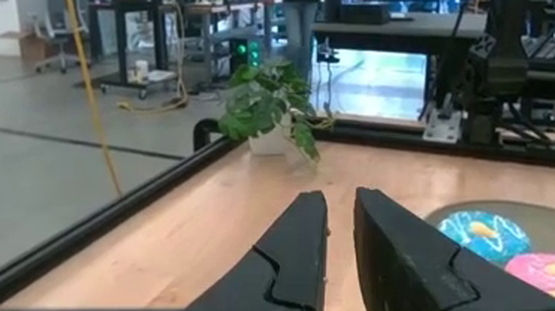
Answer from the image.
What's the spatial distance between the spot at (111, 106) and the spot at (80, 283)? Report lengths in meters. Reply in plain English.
Approximately 3.60 m.
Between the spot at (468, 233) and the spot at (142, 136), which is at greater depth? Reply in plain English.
The spot at (142, 136) is the more distant one.
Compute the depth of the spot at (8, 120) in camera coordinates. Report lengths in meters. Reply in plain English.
Around 3.52 m.
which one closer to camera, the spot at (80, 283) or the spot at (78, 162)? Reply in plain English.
The spot at (80, 283), I think.
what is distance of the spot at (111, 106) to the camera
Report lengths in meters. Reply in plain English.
It's roughly 3.82 m from the lens.
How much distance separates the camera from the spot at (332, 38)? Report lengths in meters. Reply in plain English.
The depth is 1.27 m.
